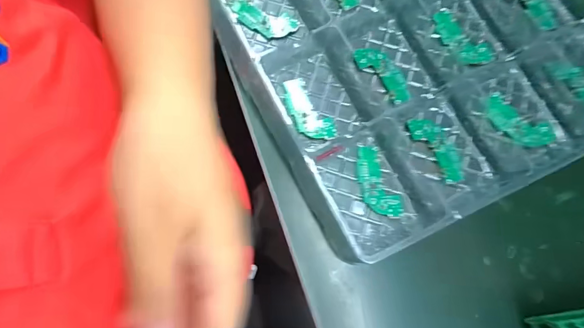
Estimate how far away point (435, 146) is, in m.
0.299
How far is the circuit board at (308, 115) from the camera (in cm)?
31.0
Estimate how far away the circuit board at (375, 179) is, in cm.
29.5
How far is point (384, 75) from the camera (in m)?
0.314
